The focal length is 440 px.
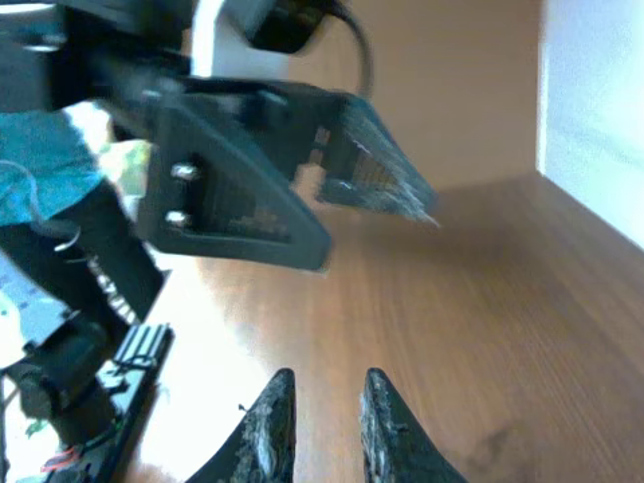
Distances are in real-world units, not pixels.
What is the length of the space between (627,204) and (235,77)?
707 mm

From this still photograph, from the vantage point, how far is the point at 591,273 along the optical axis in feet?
2.077

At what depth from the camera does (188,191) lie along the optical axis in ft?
0.556

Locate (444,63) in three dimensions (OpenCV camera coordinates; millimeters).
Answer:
(240, -348, 844)

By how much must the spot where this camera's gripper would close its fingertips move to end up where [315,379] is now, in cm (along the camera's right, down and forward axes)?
(-0.9, 14.0, 45.8)

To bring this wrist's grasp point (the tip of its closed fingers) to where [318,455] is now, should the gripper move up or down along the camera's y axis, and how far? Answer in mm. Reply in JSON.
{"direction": "down", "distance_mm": 191}

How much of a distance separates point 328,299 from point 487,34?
0.594m

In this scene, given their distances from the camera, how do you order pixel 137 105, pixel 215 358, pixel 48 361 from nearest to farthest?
1. pixel 137 105
2. pixel 48 361
3. pixel 215 358

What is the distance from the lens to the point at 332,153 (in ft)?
0.859

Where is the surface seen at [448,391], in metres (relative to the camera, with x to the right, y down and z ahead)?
(0.146, 0.172, 0.499)

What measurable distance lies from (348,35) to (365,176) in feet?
2.163

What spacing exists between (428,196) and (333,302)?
1.537 feet

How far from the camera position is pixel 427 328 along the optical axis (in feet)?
1.959

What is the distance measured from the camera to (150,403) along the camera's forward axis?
1.869 ft

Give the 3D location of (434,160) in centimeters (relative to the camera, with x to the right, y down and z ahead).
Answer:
(24.2, -17.5, 93.7)

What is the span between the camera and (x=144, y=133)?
22.6cm

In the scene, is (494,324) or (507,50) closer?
(494,324)

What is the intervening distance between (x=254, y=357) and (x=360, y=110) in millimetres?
450

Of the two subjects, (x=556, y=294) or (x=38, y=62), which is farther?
(x=556, y=294)

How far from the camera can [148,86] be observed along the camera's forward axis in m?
0.220

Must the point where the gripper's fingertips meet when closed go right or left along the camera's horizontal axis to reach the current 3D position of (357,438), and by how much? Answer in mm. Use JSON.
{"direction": "right", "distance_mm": 37}

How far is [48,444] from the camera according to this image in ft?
1.552

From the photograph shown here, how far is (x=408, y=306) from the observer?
0.645m

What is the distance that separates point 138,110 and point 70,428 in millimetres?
396

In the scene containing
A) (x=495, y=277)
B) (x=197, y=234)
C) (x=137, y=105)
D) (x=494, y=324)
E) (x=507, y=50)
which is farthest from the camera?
(x=507, y=50)

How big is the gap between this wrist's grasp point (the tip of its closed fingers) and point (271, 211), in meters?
0.080

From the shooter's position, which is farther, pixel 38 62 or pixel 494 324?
pixel 494 324
